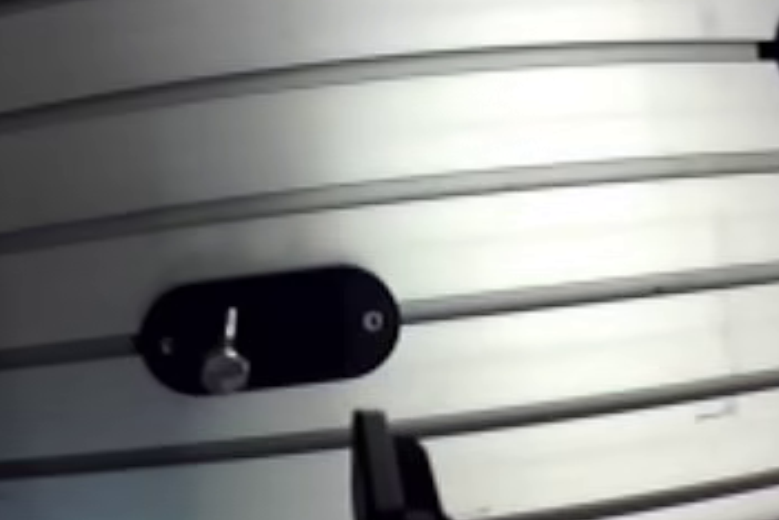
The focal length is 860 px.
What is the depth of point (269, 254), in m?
0.343
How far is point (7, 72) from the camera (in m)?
0.328
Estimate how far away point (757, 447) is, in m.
0.356
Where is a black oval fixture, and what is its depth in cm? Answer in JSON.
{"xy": [280, 330], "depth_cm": 33.1}
